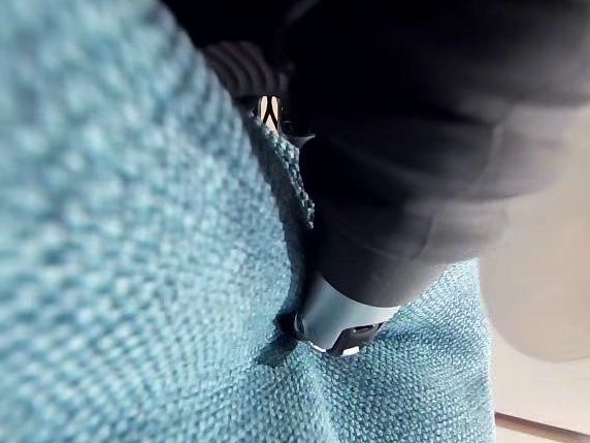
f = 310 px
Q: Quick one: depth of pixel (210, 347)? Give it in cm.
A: 8.6 centimeters
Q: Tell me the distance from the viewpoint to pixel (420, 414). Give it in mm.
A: 98 millimeters
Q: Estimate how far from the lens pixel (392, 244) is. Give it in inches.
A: 3.0 inches
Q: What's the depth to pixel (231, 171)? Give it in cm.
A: 7.0 centimeters
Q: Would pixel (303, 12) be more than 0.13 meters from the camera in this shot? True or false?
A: false
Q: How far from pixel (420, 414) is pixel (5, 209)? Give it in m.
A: 0.120 meters
